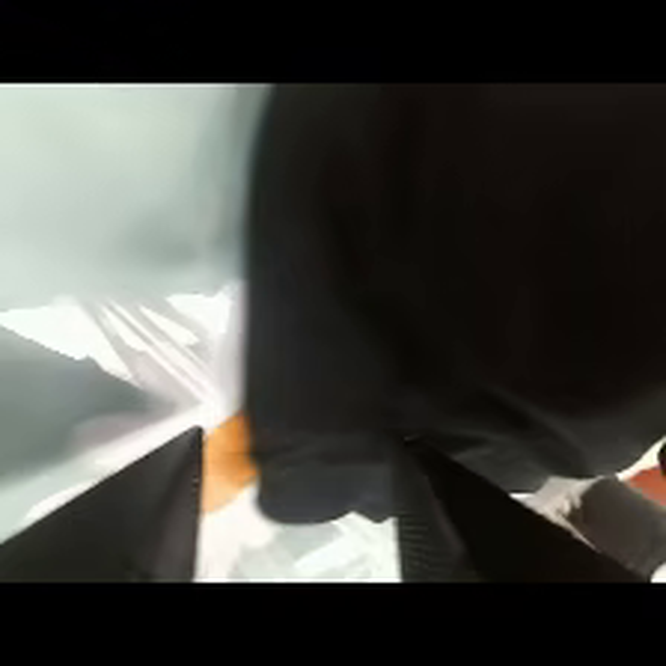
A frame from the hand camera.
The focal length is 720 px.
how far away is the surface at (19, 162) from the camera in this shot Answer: 5 in
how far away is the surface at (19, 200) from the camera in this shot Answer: 5 in
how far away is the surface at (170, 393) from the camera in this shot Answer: 7 in
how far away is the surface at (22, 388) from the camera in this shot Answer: 6 in
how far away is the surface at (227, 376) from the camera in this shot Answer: 7 in
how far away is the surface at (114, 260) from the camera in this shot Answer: 6 in
